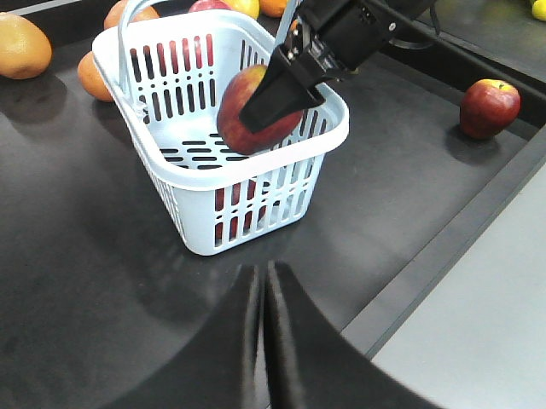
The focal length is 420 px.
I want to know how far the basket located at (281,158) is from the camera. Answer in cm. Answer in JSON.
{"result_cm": 36.9}
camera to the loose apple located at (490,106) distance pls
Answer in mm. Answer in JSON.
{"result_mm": 560}
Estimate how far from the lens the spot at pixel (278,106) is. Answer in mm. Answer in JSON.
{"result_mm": 334}
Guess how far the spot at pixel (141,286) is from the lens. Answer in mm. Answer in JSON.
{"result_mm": 430}
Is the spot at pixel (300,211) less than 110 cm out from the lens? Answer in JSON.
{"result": true}
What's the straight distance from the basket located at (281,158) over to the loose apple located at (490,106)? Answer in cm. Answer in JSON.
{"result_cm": 35.3}
